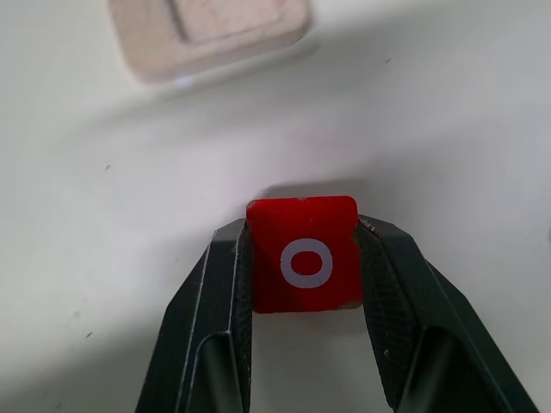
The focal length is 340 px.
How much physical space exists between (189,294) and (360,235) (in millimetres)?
46

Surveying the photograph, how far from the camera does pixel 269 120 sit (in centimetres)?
11.0

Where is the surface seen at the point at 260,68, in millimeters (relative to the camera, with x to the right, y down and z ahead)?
(-3, -44, 108)

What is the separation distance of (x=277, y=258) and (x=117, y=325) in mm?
58

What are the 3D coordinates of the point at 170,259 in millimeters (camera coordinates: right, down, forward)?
(-32, 17, 108)

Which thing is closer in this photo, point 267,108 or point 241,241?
point 241,241

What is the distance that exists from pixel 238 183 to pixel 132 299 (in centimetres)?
5.1

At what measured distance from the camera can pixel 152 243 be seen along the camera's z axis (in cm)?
10.8

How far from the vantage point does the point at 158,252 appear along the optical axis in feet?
0.35

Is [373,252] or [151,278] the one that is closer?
[373,252]

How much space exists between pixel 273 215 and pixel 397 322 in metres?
0.04

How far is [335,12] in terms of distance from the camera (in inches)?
4.35

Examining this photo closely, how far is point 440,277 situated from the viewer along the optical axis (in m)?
0.07

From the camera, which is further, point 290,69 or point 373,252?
point 290,69

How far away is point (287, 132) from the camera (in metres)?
0.11

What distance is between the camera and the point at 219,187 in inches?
4.32

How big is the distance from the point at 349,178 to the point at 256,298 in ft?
0.16

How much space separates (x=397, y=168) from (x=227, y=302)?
0.08m

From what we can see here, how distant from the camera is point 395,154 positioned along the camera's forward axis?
11.4cm

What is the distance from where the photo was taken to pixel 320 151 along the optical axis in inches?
4.43

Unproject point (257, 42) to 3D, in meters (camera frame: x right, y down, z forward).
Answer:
(-0.004, -0.051, 0.106)
